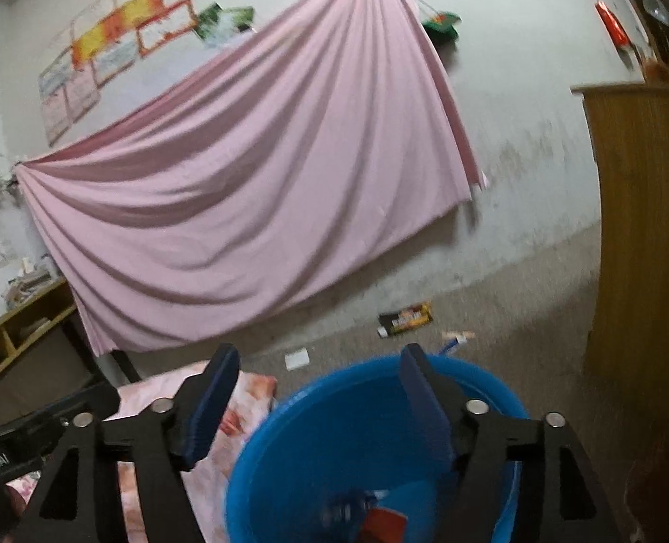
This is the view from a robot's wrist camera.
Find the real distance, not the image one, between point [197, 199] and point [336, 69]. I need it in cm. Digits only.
67.8
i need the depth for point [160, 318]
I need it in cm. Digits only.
99.3
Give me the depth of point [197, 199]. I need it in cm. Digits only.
93.4
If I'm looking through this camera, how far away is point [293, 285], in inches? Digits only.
40.4
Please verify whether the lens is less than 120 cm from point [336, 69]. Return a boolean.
True
